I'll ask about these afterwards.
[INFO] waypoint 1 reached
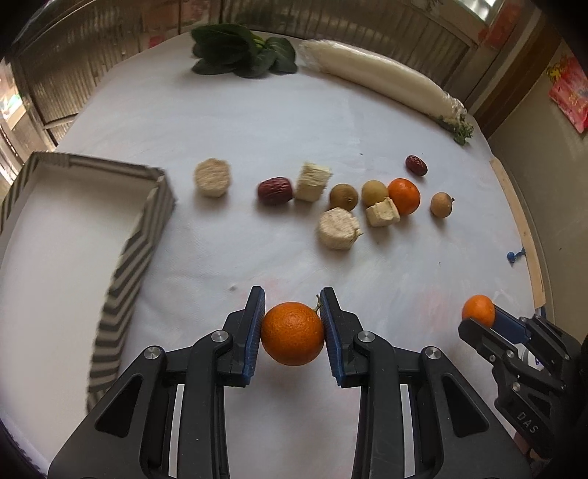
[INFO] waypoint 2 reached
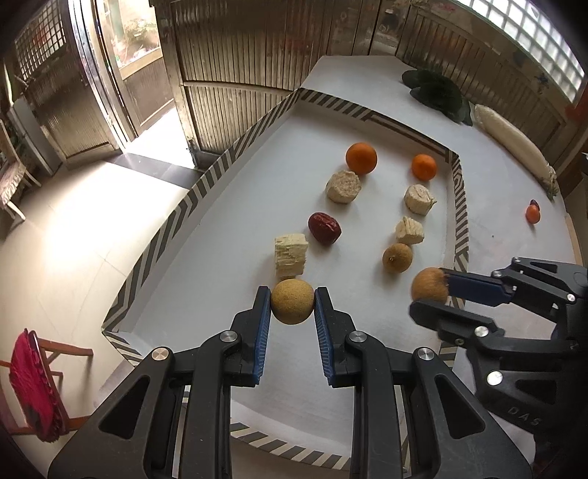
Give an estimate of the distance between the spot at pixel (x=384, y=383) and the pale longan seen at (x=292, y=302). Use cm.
about 6.2 cm
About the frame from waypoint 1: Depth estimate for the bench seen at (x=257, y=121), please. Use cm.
about 21.1 cm
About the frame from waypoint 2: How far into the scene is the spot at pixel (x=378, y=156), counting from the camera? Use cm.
about 23.7 cm
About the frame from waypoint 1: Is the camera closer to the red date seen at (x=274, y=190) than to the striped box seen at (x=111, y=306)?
no
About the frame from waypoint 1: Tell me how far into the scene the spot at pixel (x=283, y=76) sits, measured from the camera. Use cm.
about 26.5 cm
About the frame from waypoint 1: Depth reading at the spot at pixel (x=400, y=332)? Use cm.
about 15.0 cm
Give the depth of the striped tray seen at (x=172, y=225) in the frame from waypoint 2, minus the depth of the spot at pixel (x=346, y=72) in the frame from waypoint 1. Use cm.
-12.6 cm
